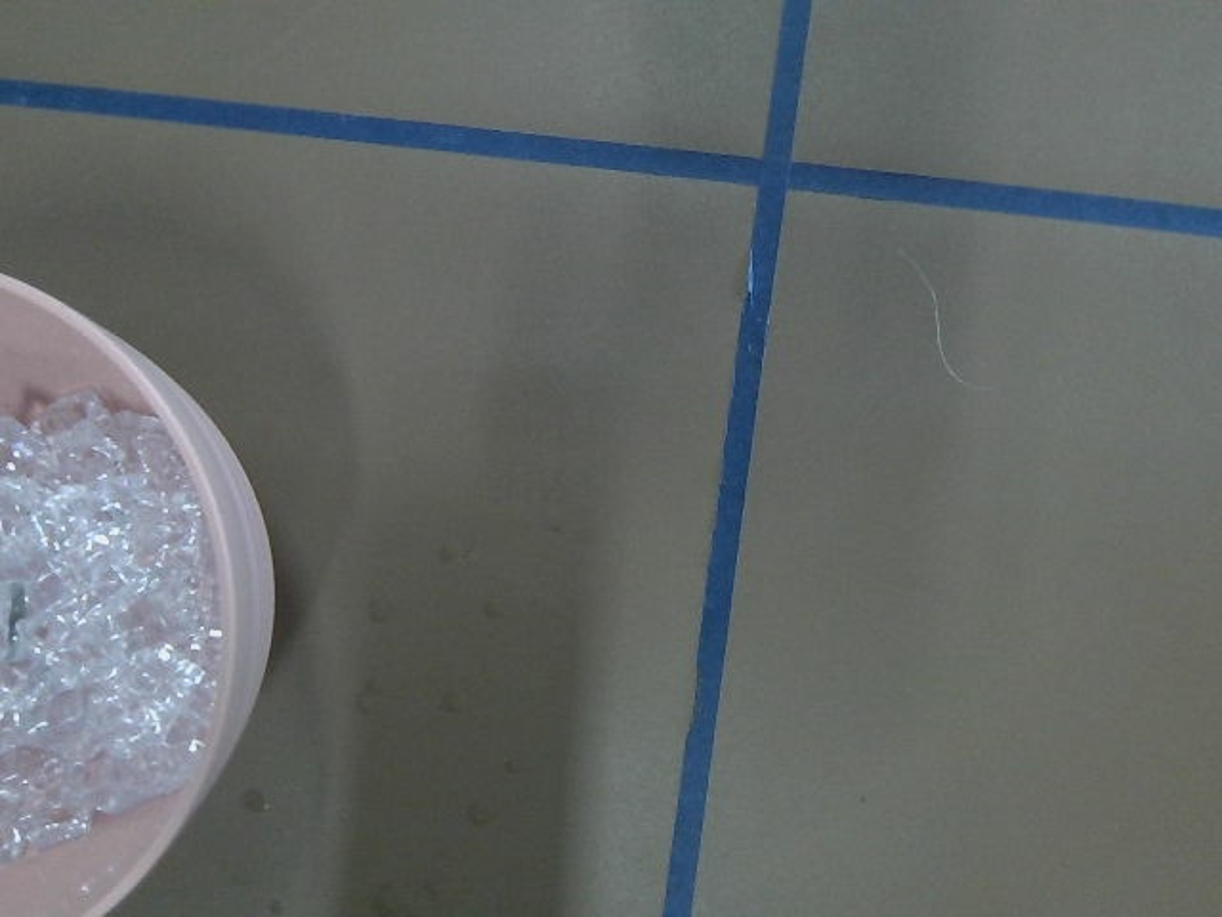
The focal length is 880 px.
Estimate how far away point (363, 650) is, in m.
0.328
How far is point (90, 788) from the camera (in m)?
0.290
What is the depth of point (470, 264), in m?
0.328
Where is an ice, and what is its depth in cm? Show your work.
Pixel: (111, 635)
Opposite edges: (111, 411), (111, 812)
Size in the image = 812 − 411 = 401 px
Real size ≈ 13.5 cm
Depth = focal length × real size ÷ size in the image = 880 × 13.5 ÷ 401 = 29.6 cm
